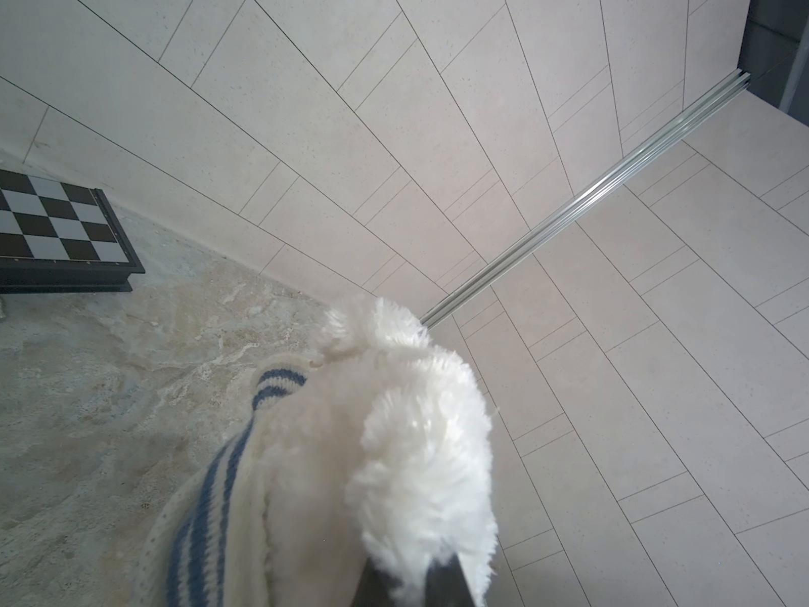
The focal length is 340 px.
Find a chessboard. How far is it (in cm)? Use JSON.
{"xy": [31, 232], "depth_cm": 34.6}
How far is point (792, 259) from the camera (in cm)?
60.0
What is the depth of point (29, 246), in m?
0.34
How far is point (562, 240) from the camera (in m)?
0.85
